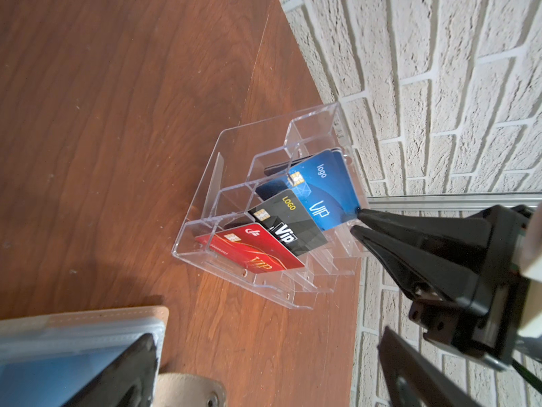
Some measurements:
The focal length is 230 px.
How much distance separates the camera from the spot at pixel (498, 335), in metres? Format: JSON
Answer: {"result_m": 0.142}
How far away from the viewer does the spot at pixel (184, 64) sit, in metres? Format: JSON
Answer: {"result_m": 0.166}
what is distance of the spot at pixel (406, 57) to the camera
Answer in metres. Format: JSON
Answer: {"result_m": 0.340}
How far back from the lens is the spot at pixel (248, 256), in metres? Format: JSON
Answer: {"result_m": 0.192}
Quick sanity check: the spot at pixel (94, 76) more than 0.23 m out from the camera? Format: JSON
Answer: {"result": false}
